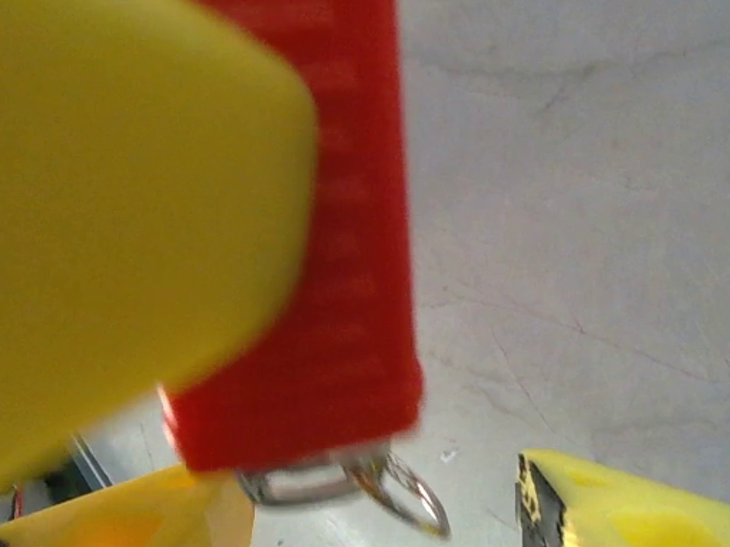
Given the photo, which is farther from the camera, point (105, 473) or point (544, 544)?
point (105, 473)

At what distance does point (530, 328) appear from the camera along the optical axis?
28.8 cm

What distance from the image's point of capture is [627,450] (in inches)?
9.96

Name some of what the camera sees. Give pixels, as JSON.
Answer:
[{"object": "key", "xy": [352, 477]}]

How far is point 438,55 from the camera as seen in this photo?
366mm

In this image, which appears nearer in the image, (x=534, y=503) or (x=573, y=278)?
(x=534, y=503)

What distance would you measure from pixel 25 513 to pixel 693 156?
1.539 feet

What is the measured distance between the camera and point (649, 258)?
0.897 feet

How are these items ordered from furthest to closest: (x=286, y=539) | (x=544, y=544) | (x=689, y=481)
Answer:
(x=286, y=539), (x=689, y=481), (x=544, y=544)

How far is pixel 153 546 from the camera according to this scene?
0.211ft

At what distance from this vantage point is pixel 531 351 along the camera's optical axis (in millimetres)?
284

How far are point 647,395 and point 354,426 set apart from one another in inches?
10.02

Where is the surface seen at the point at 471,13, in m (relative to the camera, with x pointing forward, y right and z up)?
(0.364, 0.070, 0.171)

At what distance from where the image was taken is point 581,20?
328 mm

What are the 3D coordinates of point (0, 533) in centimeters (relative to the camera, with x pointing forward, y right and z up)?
(6.7, -4.3, -3.1)

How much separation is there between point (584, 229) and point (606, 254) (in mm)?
17

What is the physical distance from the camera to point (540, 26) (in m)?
0.340

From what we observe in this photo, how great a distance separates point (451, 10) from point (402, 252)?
38.2 centimetres
